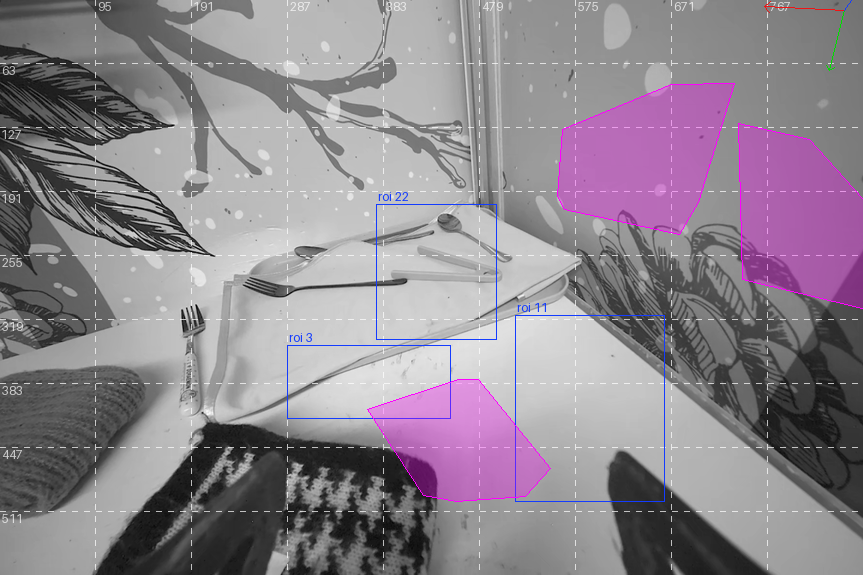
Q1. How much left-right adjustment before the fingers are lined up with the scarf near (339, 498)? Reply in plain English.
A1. With respect to the gripper tips, the lateral displacement of the scarf near (339, 498) is 0.06 metres to the left.

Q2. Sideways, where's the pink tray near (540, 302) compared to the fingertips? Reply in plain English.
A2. Seen from the wrist camera, the pink tray near (540, 302) is offset from the fingertips by 0.11 metres to the right.

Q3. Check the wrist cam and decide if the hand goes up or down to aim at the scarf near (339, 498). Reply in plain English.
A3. To aim directly at the scarf near (339, 498), the end effector must shift, in its own camera frame, down.

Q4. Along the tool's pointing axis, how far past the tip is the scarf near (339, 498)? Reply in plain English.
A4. Counting only the direction the gripper points, the scarf near (339, 498) is ahead of the jaw tips by 0.05 metres.

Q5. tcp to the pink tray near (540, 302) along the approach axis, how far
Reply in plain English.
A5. The fingertips would draw level with the pink tray near (540, 302) after a forward move of 0.25 metres.

